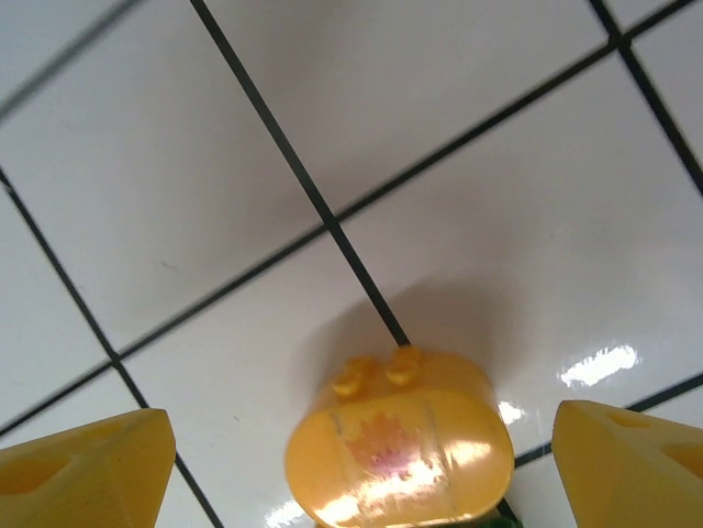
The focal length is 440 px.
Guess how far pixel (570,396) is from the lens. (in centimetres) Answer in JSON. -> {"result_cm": 13.8}
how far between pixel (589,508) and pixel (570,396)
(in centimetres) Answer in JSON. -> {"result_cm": 6.3}
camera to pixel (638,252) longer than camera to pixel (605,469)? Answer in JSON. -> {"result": true}
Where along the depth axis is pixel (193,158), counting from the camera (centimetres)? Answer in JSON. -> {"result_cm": 15.0}
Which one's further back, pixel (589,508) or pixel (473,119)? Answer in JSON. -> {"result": "pixel (473,119)"}
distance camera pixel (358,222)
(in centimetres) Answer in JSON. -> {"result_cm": 14.3}
